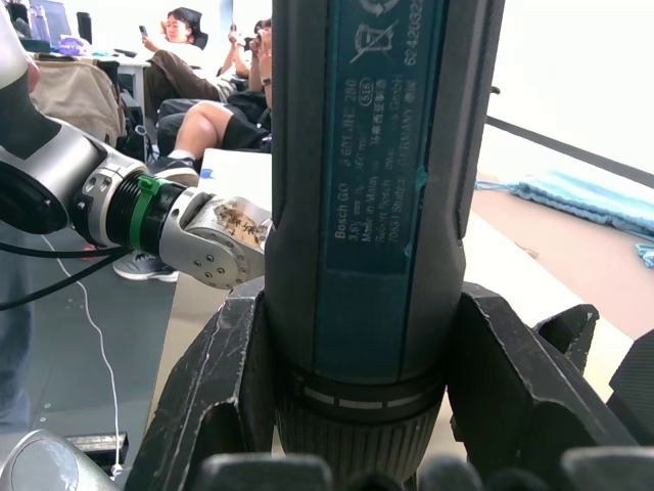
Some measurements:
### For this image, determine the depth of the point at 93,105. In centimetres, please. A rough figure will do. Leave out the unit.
114

